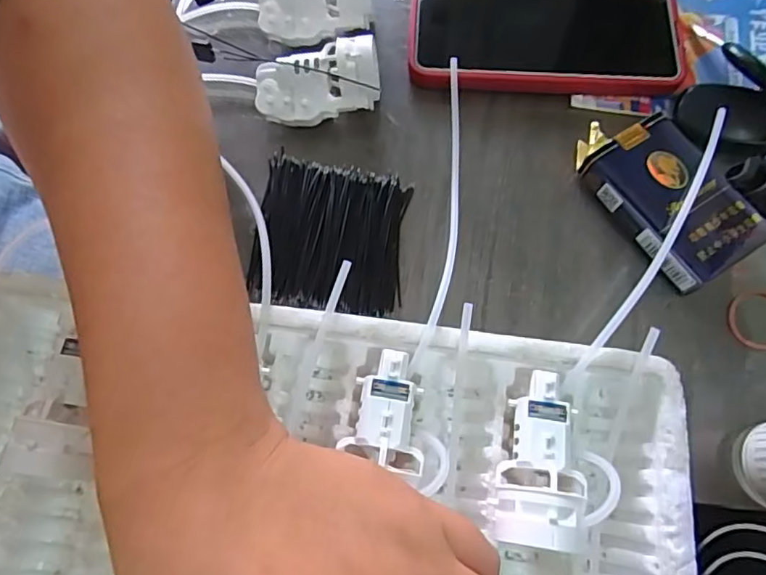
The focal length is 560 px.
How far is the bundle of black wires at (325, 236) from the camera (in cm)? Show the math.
Edge pixels: (335, 166), (317, 310)
True span ≈ 7.6 cm
Apparent span = sqrt((335 - 317)^2 + (310 - 166)^2) = 145 px
Depth = focal length * true span / apparent span = 560 * 7.6 / 145 = 29.4 cm
